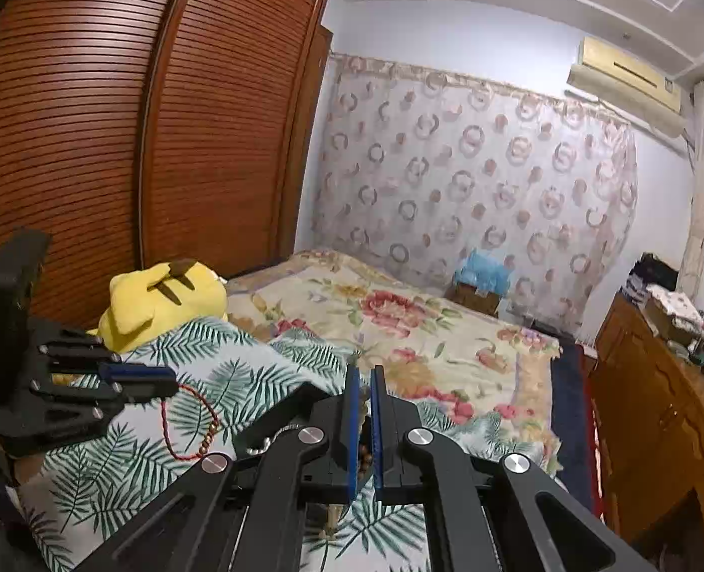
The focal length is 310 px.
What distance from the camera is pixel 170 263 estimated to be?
2.437 feet

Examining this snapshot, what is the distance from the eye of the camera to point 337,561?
0.21 metres

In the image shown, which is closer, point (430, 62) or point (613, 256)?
point (613, 256)

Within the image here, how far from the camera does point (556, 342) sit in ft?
3.99

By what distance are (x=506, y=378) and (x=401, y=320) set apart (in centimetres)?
47.3

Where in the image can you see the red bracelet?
(185, 427)

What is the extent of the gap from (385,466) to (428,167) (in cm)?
214.4

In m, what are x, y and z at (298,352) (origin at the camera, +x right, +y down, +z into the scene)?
(-0.139, 0.174, 0.787)

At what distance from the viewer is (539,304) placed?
1838 mm

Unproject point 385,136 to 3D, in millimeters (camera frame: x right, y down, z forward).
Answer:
(230, -1070, 2017)

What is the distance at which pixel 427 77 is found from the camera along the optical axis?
175.3 centimetres

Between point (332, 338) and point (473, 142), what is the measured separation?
161.0 cm

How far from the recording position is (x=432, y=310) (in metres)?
1.33

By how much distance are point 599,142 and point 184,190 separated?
2285 millimetres

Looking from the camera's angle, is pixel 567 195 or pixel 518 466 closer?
pixel 518 466

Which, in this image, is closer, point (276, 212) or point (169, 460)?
point (169, 460)

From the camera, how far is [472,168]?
184.1cm

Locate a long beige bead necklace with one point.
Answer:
(364, 454)

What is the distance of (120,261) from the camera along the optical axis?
2.629 feet
